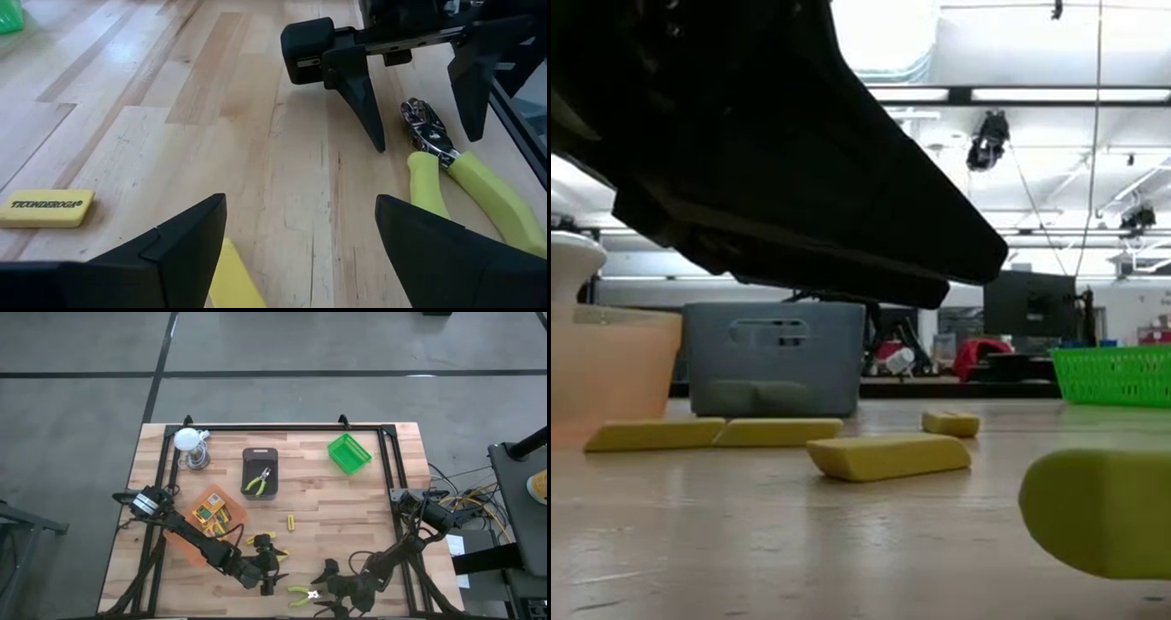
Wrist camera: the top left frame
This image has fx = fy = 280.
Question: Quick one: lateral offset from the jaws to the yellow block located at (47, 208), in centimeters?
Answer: 14.6 cm left.

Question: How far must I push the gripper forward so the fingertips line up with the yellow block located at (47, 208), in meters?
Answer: 0.046 m forward.

